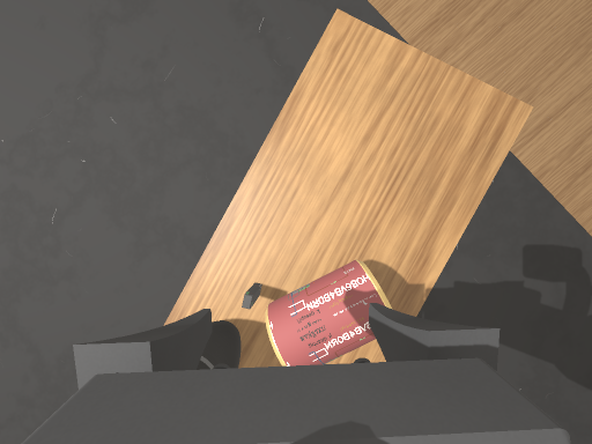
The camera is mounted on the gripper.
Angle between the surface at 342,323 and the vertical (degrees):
88 degrees
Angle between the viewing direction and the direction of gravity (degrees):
3 degrees
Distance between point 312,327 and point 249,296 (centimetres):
7 centimeters
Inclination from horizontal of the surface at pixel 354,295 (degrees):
28 degrees
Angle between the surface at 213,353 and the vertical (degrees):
1 degree
